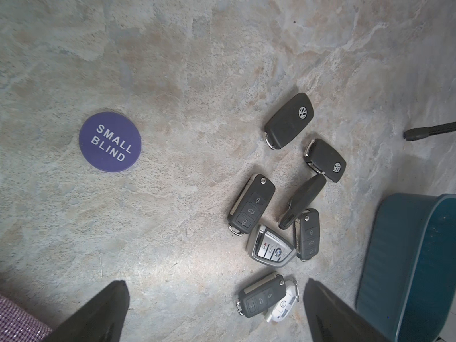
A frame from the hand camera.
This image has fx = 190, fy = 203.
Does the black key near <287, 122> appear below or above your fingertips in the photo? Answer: In the photo, the black key near <287, 122> is above the fingertips.
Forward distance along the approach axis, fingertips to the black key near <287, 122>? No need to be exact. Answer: The black key near <287, 122>: 15 centimetres.
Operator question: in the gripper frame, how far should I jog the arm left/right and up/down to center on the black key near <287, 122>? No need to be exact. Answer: To line the gripper up with the black key near <287, 122> in its own frame, it should move 8 centimetres to the right and 4 centimetres up.
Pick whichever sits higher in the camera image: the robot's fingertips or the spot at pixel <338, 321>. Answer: The robot's fingertips are higher in the camera image.
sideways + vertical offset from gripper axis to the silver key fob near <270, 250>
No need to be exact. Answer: The sideways and vertical offset from the gripper's axis to the silver key fob near <270, 250> is 6 centimetres to the right and 9 centimetres down.
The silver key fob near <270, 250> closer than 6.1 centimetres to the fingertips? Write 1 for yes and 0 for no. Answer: 0
